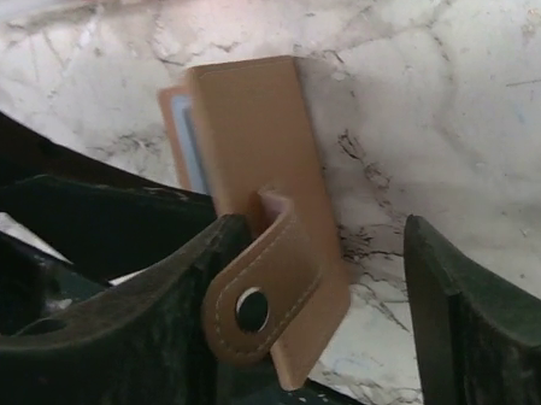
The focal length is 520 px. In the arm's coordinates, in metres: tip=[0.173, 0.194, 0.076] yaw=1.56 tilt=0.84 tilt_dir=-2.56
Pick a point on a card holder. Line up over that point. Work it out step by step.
Card holder: at (236, 117)
Going straight down, the gripper lands at: (420, 177)
Gap right in the image ≈ -0.037 m
Gap up in the image ≈ 0.029 m
Image right, in the arm's axes = (cos(yaw), sin(yaw)) = (cos(1.56), sin(1.56)) = (0.011, 1.000)
Image up, in the arm's axes = (-sin(yaw), cos(yaw)) = (-1.000, 0.011)
Move = gap right × image right + gap up × image up = -0.037 × (0.011, 1.000) + 0.029 × (-1.000, 0.011) = (-0.029, -0.037) m
Target = tip + move = (0.173, 0.194) + (-0.029, -0.037) = (0.144, 0.157) m
Distance to move = √((-0.029)² + (-0.037)²) = 0.047 m
Lined up before the move (within 0.02 m)? 0.047 ≥ 0.02, so no
